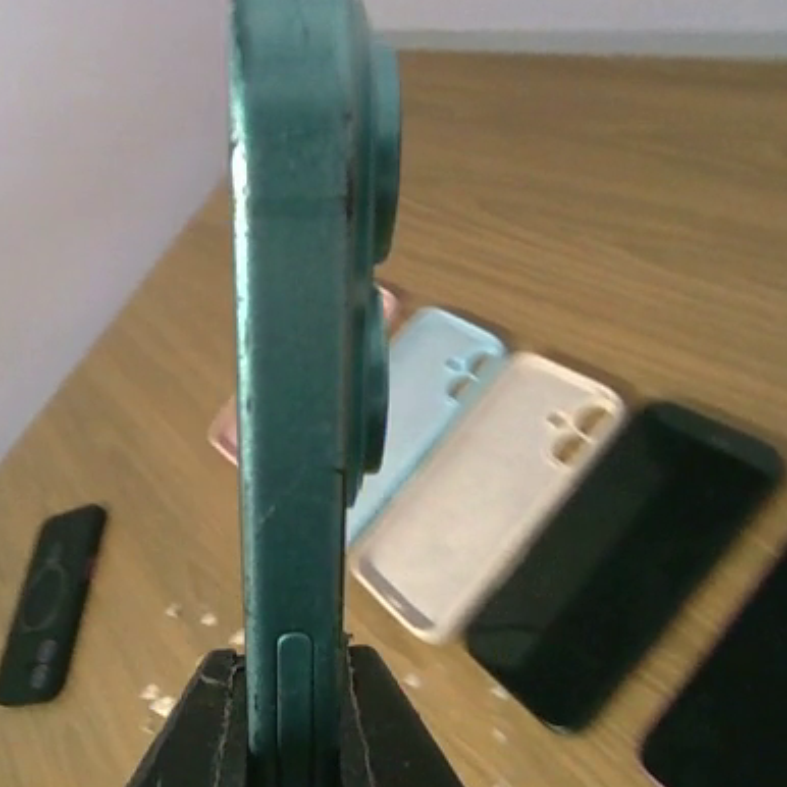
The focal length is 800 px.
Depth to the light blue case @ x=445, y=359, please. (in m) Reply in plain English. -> Seen from the camera, the light blue case @ x=445, y=359 lies at a depth of 0.469 m.
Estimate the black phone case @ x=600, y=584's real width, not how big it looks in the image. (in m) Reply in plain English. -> In reality, the black phone case @ x=600, y=584 is 0.067 m wide.
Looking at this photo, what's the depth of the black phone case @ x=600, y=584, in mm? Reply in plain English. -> The black phone case @ x=600, y=584 is at a depth of 340 mm.
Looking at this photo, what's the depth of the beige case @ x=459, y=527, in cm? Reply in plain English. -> In camera coordinates, the beige case @ x=459, y=527 has a depth of 40.3 cm.
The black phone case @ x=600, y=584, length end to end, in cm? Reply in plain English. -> Tip to tip, the black phone case @ x=600, y=584 measures about 14.6 cm.
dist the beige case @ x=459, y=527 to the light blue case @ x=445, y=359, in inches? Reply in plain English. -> As the crow flies, the beige case @ x=459, y=527 to the light blue case @ x=445, y=359 is 4.4 in.
